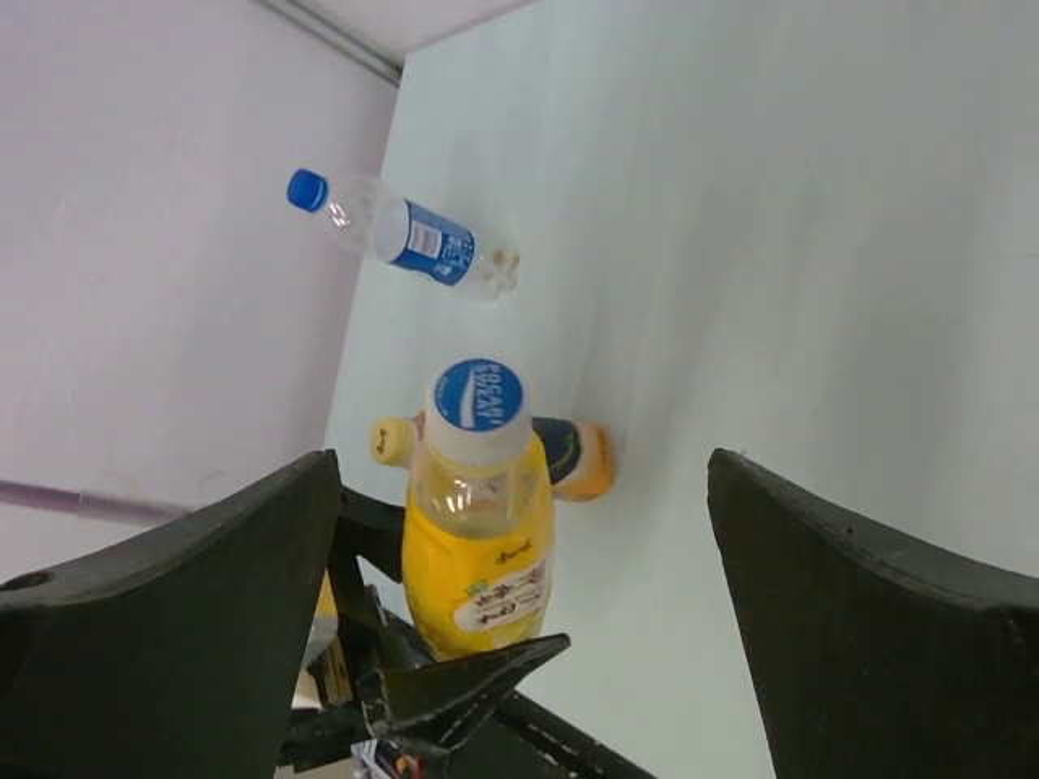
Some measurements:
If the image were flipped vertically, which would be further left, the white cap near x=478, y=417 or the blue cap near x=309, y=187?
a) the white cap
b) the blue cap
b)
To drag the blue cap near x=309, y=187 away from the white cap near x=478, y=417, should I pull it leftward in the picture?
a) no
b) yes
b)
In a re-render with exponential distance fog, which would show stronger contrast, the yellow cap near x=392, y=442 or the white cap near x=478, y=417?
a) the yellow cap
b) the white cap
b)
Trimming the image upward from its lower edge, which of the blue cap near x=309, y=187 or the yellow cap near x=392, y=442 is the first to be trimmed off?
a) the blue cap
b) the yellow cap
b)
